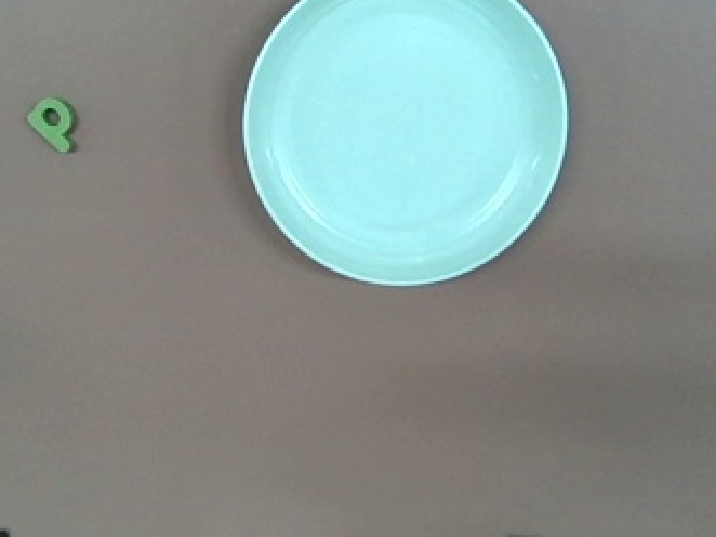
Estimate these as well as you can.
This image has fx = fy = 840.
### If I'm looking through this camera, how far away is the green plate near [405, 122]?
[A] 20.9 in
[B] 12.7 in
A

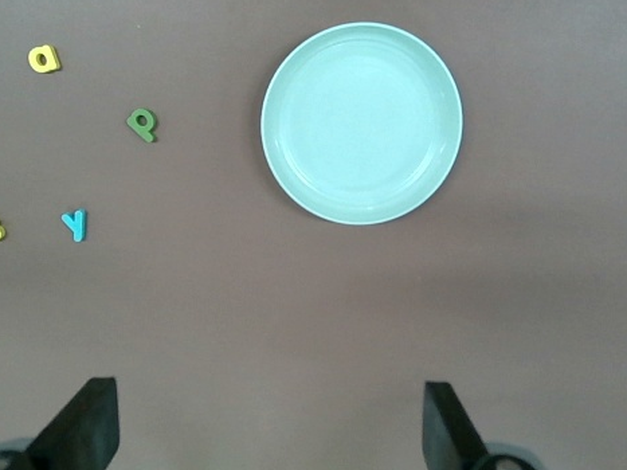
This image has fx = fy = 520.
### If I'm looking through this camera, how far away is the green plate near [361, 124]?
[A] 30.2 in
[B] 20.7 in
B

